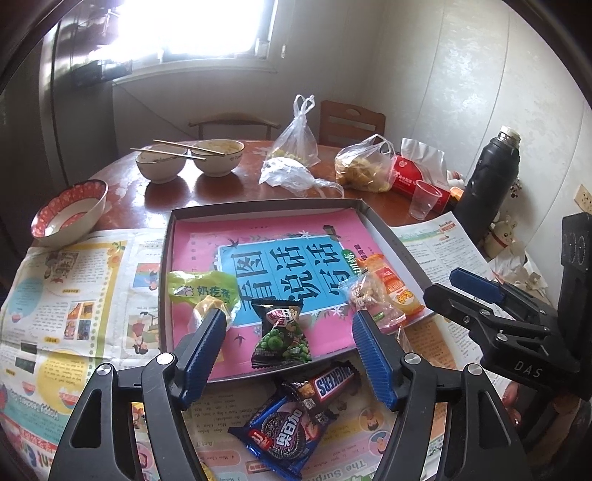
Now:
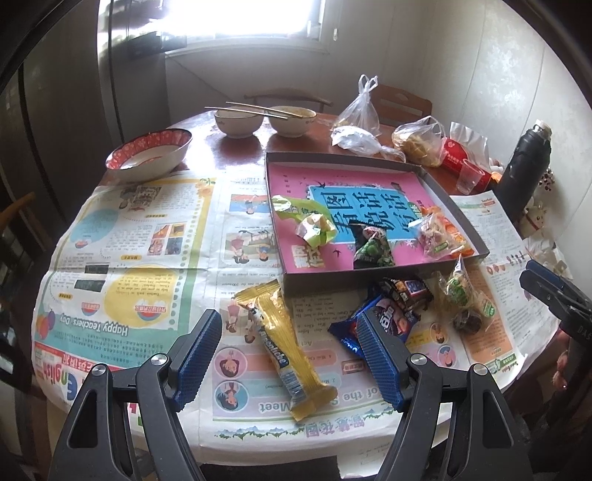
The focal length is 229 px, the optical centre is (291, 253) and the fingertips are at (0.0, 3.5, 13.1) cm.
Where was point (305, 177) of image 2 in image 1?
[216, 234]
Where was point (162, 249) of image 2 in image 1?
[74, 333]
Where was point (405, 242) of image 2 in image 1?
[331, 312]
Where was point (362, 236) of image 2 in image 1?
[266, 320]
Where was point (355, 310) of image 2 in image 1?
[258, 411]
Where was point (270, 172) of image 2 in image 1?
[176, 234]
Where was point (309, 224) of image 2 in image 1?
[199, 314]
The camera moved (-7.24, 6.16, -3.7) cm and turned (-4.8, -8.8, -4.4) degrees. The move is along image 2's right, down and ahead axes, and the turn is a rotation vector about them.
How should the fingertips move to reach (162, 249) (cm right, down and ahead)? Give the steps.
In image 1: (74, 333)
Lens distortion: too large to triangulate
Depth ≈ 23.5 cm
Right of the camera ≈ -15.0 cm
Down from the camera ≈ -0.4 cm
From the fingertips = (right, down, depth) - fingertips = (-15.0, -0.4, 23.5) - (0.0, 3.5, 13.1) = (-15.0, -3.9, 10.4) cm
Between the fingers? no
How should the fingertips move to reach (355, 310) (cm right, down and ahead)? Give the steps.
In image 1: (258, 411)
Lens distortion: too large to triangulate
Depth ≈ 19.6 cm
Right of the camera ≈ 5.8 cm
Down from the camera ≈ 5.2 cm
From the fingertips = (right, down, depth) - fingertips = (5.8, 5.2, 19.6) - (0.0, 3.5, 13.1) = (5.8, 1.7, 6.5) cm
Between the fingers? no
